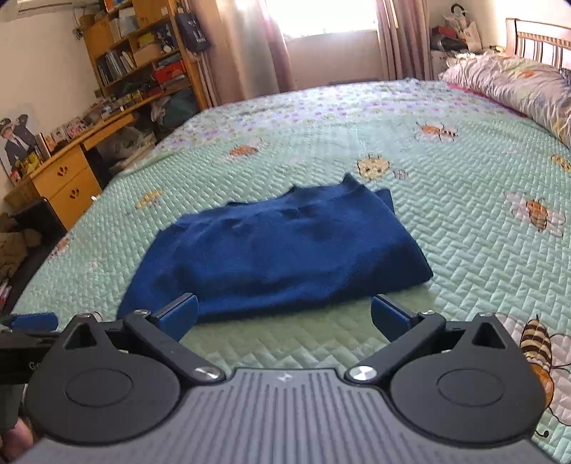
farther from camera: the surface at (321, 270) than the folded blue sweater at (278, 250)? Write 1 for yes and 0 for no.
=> 0
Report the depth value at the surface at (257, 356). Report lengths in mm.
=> 273
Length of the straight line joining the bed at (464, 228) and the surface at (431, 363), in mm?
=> 381
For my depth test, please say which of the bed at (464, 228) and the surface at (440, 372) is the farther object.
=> bed at (464, 228)
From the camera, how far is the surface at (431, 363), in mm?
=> 56
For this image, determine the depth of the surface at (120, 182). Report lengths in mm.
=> 845
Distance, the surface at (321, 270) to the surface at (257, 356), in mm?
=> 131
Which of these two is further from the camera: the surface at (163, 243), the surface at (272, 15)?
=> surface at (272, 15)
